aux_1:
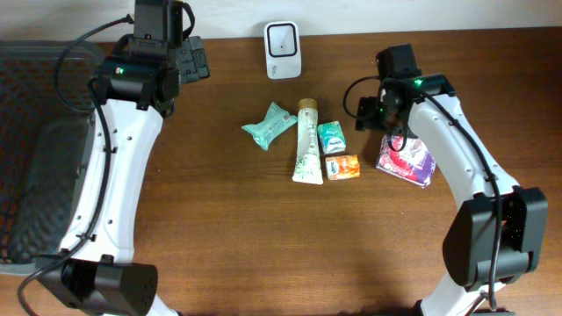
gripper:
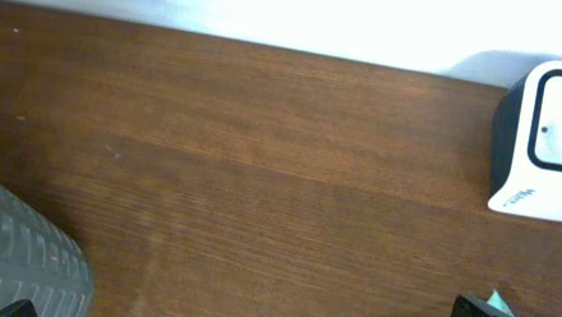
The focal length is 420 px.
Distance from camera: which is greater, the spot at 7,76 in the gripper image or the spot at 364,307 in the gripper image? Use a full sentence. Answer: Depth comparison of the spot at 7,76 in the gripper image and the spot at 364,307 in the gripper image: the farther is the spot at 7,76 in the gripper image.
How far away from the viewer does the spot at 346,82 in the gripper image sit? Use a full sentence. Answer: In camera coordinates, the spot at 346,82 in the gripper image has a depth of 47.2 cm.
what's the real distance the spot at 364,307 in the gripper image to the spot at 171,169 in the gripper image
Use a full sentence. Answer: The spot at 171,169 in the gripper image lies at a distance from the spot at 364,307 in the gripper image of about 23.4 cm.
